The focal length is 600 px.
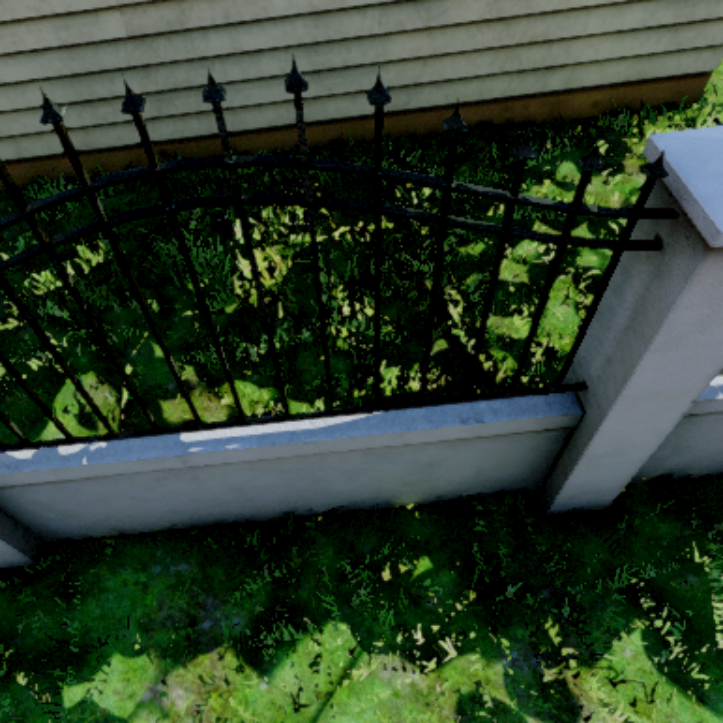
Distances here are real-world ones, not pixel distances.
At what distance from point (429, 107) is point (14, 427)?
4374 mm

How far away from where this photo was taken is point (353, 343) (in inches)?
170

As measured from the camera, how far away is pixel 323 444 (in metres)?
2.86

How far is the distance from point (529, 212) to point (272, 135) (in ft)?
7.76

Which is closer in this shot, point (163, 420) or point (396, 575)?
point (396, 575)

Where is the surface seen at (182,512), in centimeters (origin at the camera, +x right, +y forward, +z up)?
(-103, 342, -83)

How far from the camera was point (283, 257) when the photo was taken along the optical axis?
4641 millimetres

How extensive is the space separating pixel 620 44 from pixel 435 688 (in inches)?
197

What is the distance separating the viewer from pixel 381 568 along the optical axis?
3.53 meters

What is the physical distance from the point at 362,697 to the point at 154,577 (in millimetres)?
1267

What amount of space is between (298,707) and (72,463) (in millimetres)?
1613

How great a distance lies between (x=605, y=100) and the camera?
5.55 meters

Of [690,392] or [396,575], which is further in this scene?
[396,575]

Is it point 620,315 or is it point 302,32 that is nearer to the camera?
point 620,315

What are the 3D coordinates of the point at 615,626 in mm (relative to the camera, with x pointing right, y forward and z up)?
(1220, 3355, -1275)

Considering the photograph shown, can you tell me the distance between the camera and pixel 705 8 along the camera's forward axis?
491cm

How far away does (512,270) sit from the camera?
467 cm

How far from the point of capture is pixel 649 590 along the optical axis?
350 centimetres

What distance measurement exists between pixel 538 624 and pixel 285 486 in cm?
146

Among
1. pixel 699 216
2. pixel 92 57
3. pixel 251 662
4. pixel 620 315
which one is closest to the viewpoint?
pixel 699 216

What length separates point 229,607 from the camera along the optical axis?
3.41 meters

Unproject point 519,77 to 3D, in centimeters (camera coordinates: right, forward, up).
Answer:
(137, 518, 251)

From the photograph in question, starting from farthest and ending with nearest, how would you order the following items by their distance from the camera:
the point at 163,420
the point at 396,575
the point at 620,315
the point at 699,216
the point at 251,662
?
the point at 163,420, the point at 396,575, the point at 251,662, the point at 620,315, the point at 699,216
